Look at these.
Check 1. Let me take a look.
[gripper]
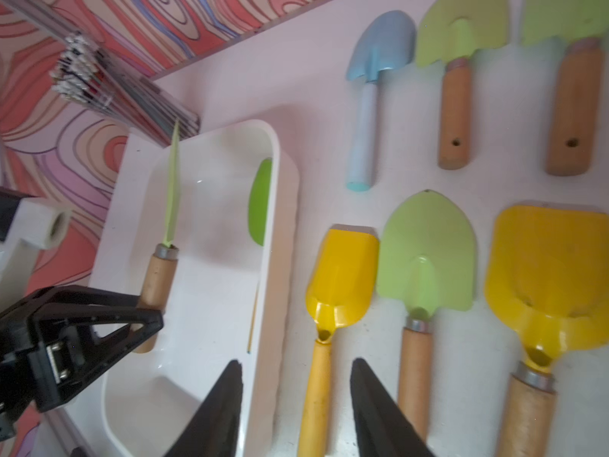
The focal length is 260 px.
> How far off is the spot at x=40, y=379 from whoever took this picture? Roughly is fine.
0.17 metres
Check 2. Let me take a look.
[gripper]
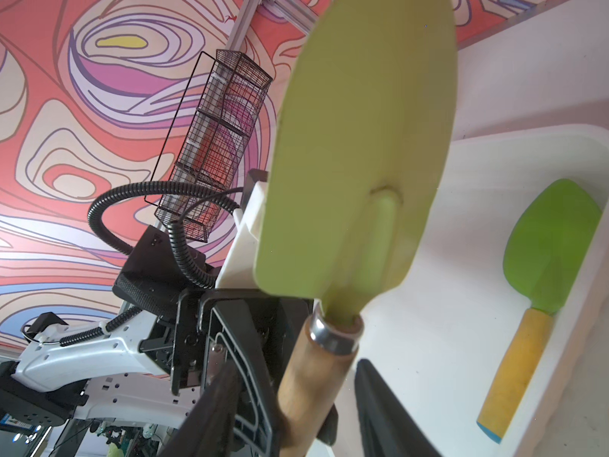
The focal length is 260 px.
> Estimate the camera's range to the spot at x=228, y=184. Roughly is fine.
0.65 metres
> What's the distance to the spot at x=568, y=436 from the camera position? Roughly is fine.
0.19 metres
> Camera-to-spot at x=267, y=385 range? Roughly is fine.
0.12 metres
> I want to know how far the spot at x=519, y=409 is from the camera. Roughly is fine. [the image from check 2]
0.17 metres
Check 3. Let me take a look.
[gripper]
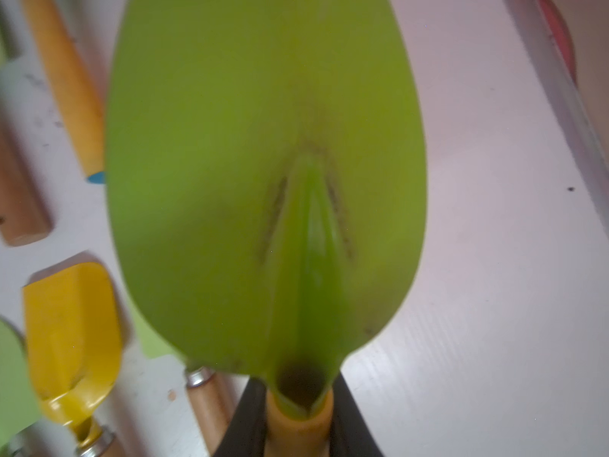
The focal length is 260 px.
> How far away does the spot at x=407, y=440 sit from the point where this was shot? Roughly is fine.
0.19 metres
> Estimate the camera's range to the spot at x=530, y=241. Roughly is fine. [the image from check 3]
0.18 metres
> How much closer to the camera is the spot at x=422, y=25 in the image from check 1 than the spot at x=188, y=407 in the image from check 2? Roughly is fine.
0.14 metres
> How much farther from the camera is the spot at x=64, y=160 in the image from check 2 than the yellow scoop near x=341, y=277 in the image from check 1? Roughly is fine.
0.29 metres
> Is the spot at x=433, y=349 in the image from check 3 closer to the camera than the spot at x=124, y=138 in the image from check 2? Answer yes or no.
yes
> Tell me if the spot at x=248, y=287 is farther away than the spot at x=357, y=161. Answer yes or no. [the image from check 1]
yes
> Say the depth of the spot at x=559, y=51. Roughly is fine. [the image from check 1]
0.22 metres
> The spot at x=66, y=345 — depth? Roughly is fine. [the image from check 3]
0.16 metres
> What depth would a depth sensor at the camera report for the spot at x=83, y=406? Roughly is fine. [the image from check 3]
0.16 metres
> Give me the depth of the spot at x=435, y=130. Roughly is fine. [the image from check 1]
0.25 metres
